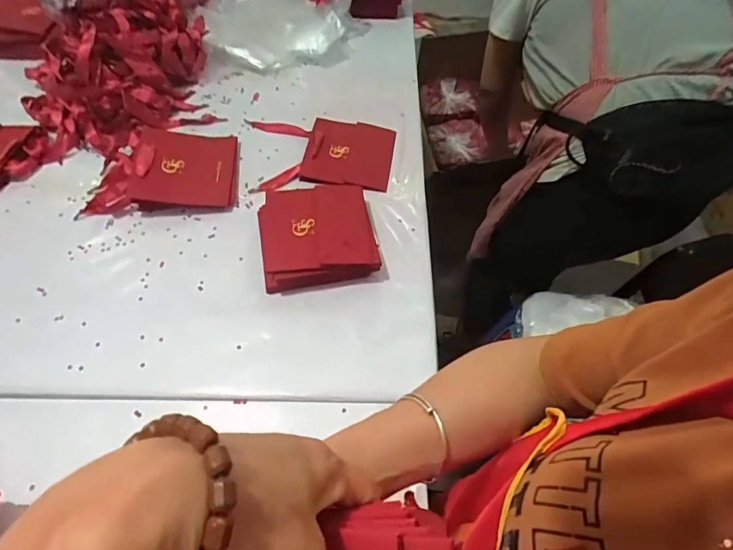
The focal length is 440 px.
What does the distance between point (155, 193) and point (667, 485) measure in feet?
2.169

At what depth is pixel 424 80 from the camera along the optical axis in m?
1.415

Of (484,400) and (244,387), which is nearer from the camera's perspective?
(484,400)

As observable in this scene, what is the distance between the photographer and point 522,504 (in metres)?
0.216

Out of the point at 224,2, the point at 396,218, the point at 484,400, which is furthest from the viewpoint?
the point at 224,2

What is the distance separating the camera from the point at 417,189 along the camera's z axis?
681 mm

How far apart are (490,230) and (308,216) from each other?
0.484 m

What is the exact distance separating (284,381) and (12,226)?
483 mm

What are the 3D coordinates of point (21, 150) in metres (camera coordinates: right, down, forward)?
(-0.553, -0.200, 0.708)

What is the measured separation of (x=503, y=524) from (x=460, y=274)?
1.418 metres

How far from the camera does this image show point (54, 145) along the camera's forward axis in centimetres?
72.4

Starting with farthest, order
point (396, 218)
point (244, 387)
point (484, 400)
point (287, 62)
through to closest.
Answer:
point (287, 62) → point (396, 218) → point (244, 387) → point (484, 400)

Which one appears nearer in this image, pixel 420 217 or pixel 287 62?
pixel 420 217

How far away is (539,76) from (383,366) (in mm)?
601

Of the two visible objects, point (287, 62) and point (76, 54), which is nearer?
point (76, 54)

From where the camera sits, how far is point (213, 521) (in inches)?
4.75

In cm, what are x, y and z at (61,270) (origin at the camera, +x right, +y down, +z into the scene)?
(-42.3, -0.7, 61.1)

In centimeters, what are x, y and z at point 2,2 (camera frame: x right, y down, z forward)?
(-72.4, -54.2, 87.7)

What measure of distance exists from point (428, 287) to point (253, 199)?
0.304 m

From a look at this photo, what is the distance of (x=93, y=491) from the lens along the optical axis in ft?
0.375

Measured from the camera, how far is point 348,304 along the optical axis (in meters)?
0.582

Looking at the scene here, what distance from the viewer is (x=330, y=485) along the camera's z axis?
0.592ft

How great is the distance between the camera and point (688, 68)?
66.7 cm
